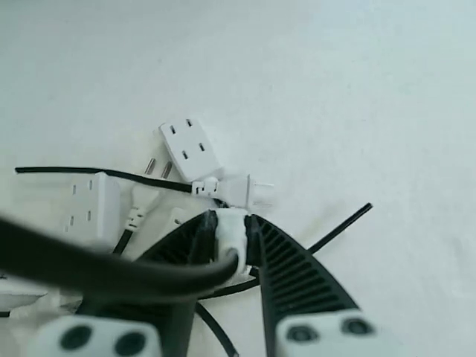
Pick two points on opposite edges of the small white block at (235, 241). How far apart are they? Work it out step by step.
Actual size ~ 1.1 cm
Edge pixels: (217, 241), (247, 241)
Size in the image = 247 - 217 = 30 px
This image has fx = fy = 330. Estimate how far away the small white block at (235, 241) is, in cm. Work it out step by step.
Distance = focal length * actual size / size in the image = 330 * 1.1 / 30 = 12.1 cm
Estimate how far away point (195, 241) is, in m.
0.12
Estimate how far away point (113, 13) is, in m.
0.32
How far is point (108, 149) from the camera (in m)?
0.25
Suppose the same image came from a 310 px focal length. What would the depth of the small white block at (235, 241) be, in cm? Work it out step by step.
Distance = focal length * actual size / size in the image = 310 * 1.1 / 30 = 11.4 cm
